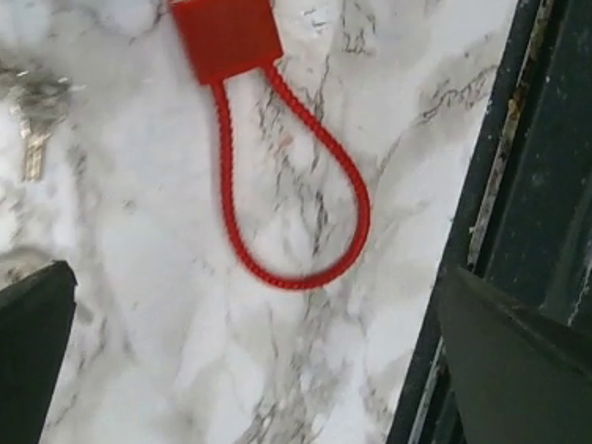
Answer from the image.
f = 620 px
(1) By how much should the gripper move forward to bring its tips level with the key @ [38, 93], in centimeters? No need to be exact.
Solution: 9 cm or so.
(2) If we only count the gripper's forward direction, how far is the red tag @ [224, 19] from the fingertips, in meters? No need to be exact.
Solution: About 0.10 m.
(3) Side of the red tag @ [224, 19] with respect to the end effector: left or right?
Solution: Left for the red tag @ [224, 19].
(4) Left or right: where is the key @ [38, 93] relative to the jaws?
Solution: Looks like left.
